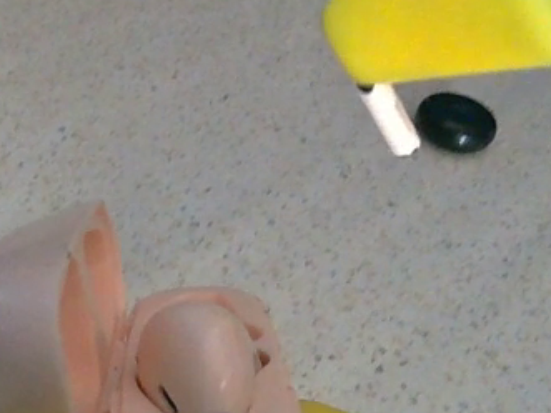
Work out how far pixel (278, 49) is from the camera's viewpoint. 47.6 cm
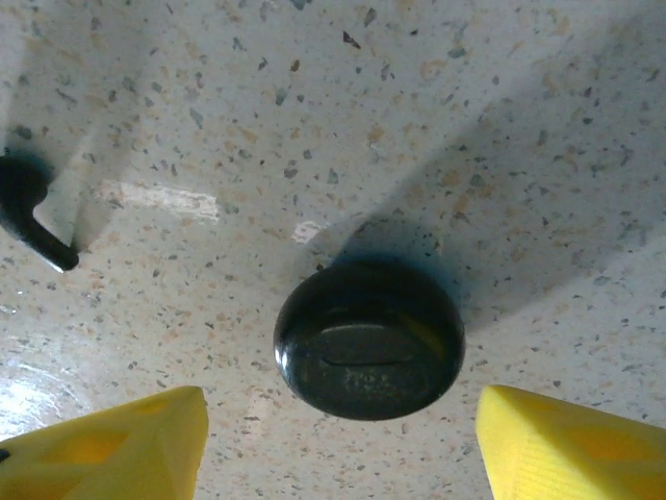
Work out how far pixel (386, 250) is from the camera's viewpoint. 10.4 cm
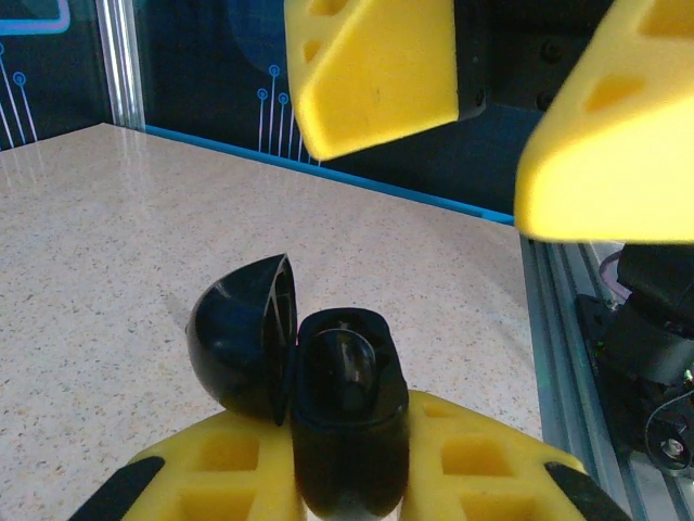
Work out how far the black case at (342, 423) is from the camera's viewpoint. 6.2 cm
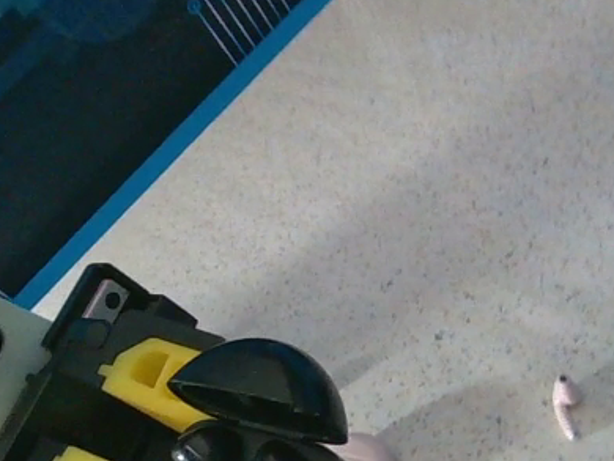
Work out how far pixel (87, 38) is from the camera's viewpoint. 74.1 cm
